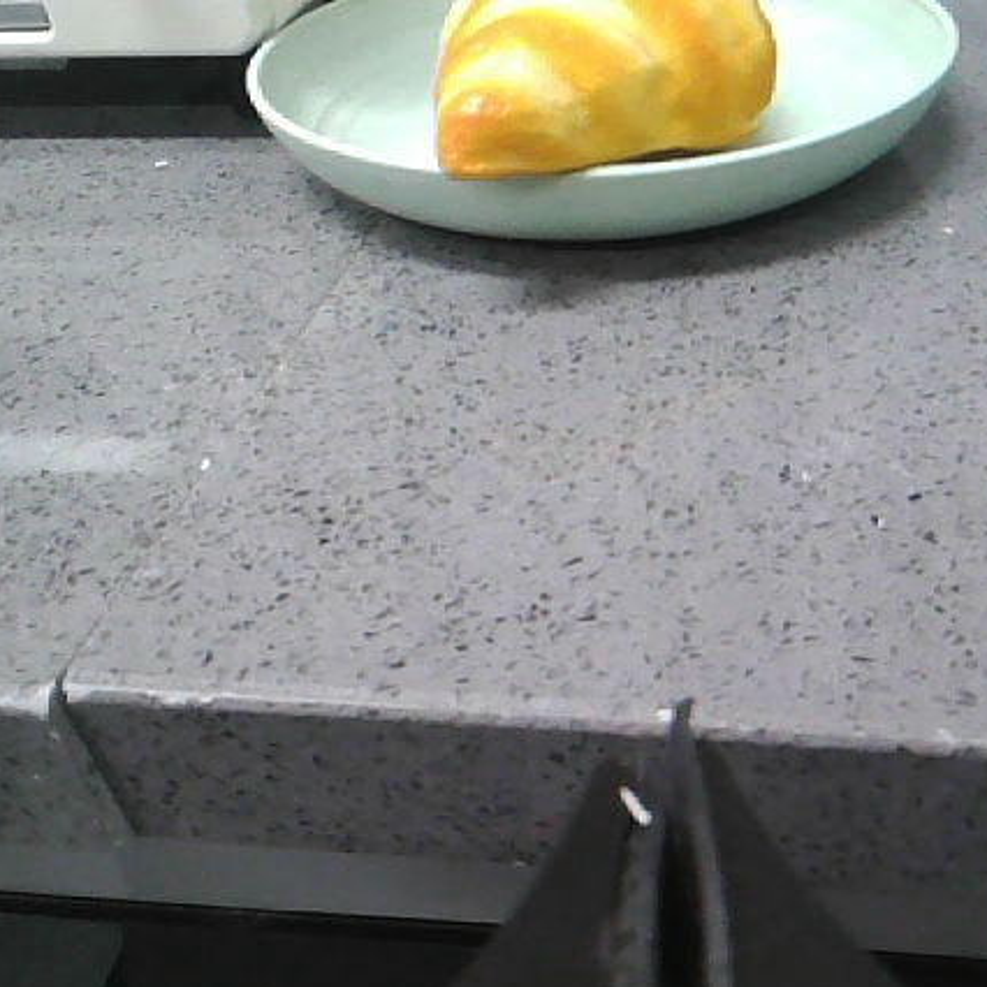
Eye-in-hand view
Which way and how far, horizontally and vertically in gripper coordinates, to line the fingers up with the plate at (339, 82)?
left: 9.6 centimeters, then up: 7.6 centimeters

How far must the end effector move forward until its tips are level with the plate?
27.4 centimeters

